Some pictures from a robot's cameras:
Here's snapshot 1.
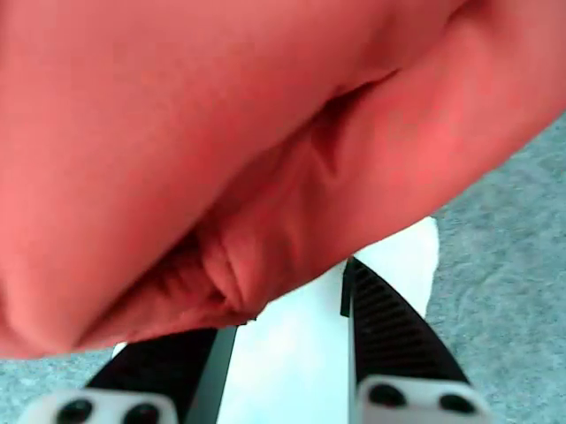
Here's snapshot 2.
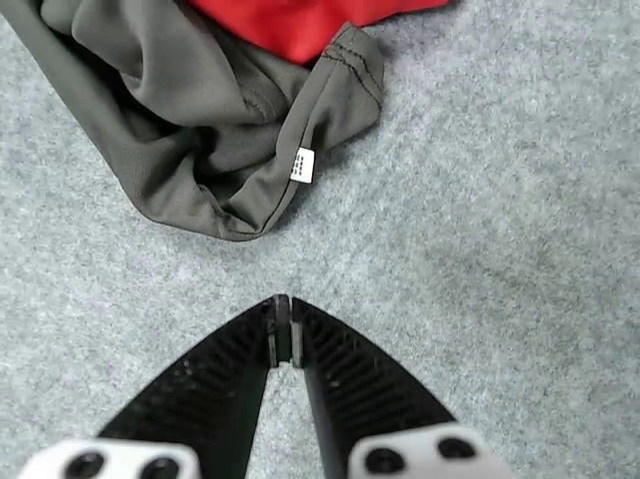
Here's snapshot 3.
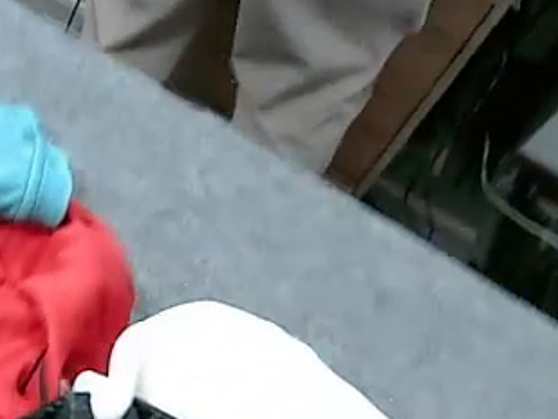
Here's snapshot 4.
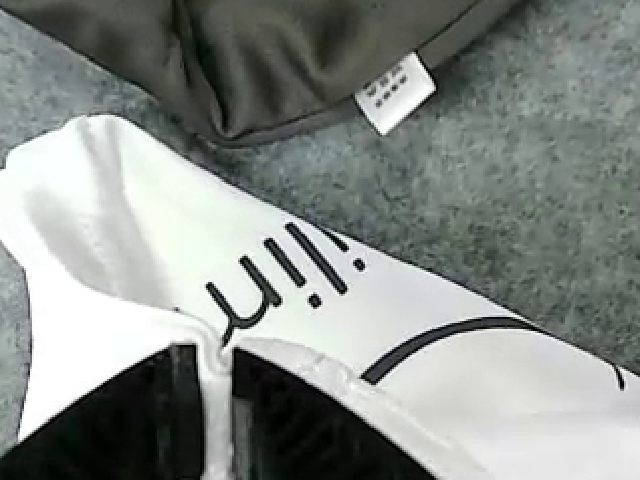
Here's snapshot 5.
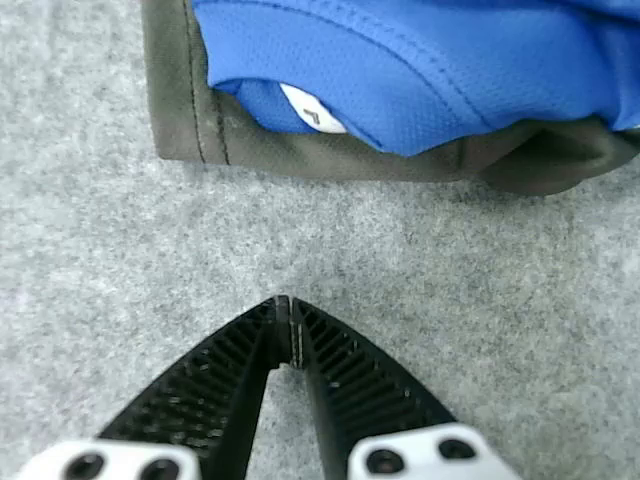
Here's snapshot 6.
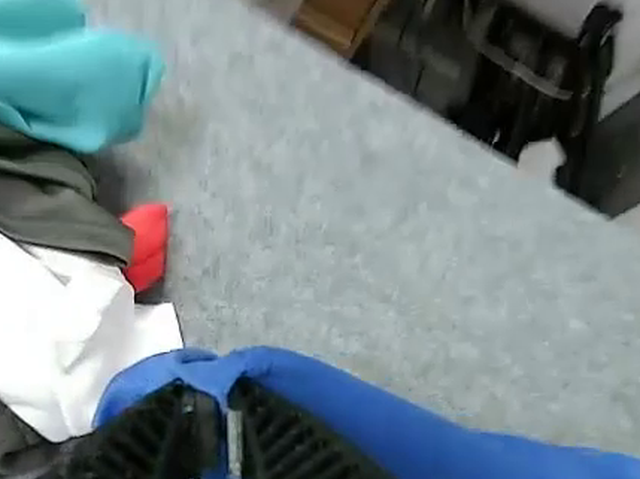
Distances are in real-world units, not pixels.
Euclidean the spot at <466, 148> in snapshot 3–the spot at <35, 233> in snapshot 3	46.6 inches
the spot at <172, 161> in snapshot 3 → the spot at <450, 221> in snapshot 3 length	38.7 inches
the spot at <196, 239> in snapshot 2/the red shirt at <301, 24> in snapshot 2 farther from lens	the spot at <196, 239> in snapshot 2
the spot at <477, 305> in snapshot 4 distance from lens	7.4 inches
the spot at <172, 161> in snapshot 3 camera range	21.9 inches
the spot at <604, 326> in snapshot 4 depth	8.2 inches
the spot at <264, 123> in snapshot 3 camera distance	35.5 inches
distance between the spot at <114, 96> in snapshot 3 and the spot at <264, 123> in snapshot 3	13.3 inches
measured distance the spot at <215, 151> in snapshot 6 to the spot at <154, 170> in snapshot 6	1.8 inches
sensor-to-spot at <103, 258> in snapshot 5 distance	6.3 inches
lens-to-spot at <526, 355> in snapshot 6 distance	18.2 inches
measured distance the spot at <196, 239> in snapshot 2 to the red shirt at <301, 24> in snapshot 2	4.7 inches
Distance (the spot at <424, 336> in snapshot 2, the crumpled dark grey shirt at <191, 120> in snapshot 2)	6.1 inches
